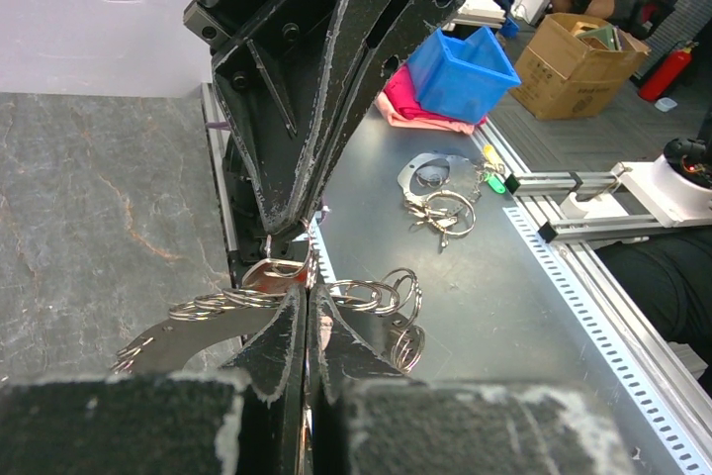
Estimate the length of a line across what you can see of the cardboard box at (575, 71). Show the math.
True size ≈ 65.8 cm
Edge pixels: (530, 42), (613, 96)
Size in pixels = √((613 − 530)² + (96 − 42)²) = 99 px
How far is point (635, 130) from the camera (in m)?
2.927
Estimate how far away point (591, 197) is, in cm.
80.0
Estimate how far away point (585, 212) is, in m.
0.745
